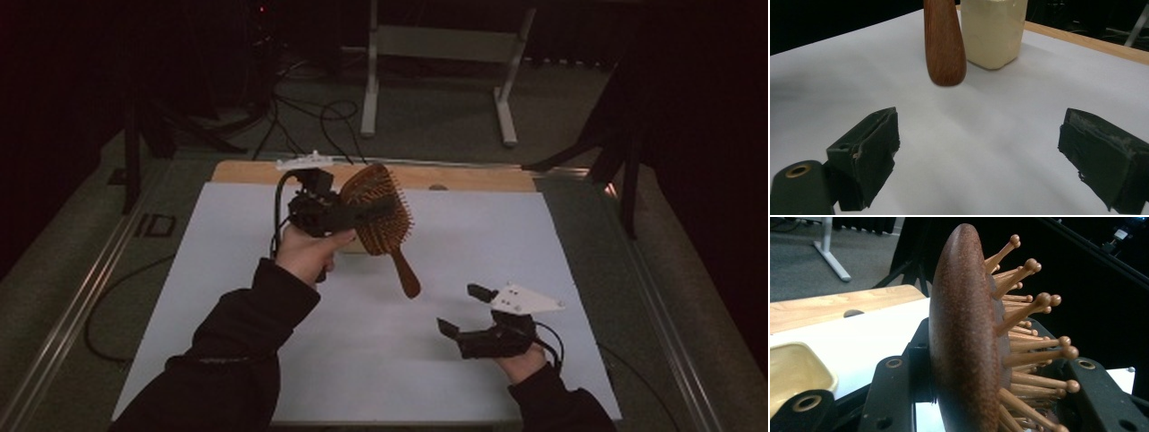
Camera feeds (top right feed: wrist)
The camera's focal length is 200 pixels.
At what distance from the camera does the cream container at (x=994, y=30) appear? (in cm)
About 27.5 centimetres.
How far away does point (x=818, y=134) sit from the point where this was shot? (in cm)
About 24.7 centimetres.
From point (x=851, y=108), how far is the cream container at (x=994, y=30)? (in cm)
About 23.2 centimetres.
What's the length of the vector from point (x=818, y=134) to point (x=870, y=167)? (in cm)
About 23.2 centimetres.
